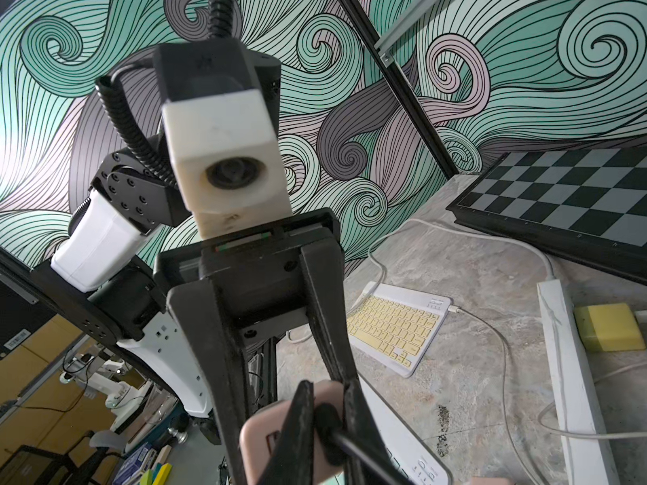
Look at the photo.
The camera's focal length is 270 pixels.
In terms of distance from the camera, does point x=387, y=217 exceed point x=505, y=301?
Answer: yes
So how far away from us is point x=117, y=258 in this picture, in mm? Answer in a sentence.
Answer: Point x=117, y=258 sits 294mm from the camera.
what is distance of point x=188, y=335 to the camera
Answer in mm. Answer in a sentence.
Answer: The camera is separated from point x=188, y=335 by 125mm.
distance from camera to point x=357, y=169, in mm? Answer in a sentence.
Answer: From the lens, point x=357, y=169 is about 791mm away.
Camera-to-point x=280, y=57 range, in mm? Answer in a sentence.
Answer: The photo places point x=280, y=57 at a depth of 685mm.
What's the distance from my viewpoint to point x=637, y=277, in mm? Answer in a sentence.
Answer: The estimated depth of point x=637, y=277 from the camera is 308mm.
